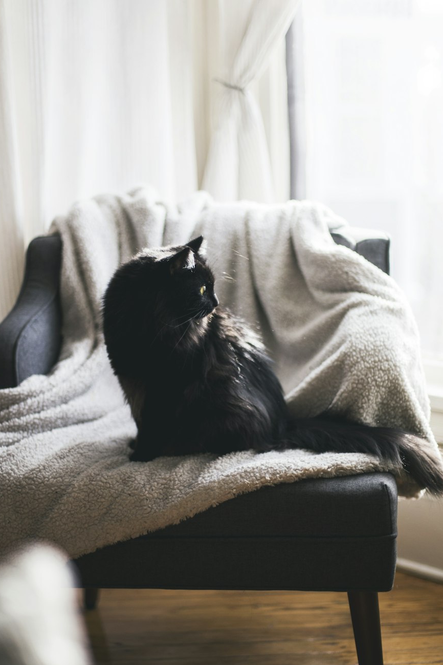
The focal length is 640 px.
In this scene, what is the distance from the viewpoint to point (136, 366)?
1298 millimetres

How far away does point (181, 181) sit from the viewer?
241cm

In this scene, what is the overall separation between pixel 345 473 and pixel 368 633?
33cm

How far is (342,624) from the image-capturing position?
1658 mm

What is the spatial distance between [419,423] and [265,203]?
3.89 feet

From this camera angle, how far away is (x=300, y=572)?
1168mm

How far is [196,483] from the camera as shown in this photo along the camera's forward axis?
117 centimetres

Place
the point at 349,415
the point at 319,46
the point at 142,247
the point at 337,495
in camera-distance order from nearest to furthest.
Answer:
the point at 337,495
the point at 349,415
the point at 142,247
the point at 319,46

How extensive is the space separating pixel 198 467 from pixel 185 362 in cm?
21

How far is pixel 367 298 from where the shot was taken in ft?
4.94

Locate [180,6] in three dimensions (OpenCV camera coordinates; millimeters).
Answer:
(-147, -1175, 2334)

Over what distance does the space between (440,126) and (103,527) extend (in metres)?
1.50

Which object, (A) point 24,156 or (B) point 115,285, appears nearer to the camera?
(B) point 115,285

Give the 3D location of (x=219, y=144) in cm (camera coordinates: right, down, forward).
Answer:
(-1, -67, 231)

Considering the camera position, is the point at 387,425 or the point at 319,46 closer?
the point at 387,425

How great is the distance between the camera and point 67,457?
1.29 m

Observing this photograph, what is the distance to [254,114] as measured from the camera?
2298 mm

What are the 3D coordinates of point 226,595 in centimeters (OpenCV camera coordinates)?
(1, 76, 182)

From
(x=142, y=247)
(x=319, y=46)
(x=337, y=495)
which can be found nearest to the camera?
(x=337, y=495)

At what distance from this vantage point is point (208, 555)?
3.85ft

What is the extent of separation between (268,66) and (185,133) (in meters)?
0.38

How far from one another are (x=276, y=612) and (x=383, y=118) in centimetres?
153

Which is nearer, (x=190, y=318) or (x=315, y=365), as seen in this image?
(x=190, y=318)
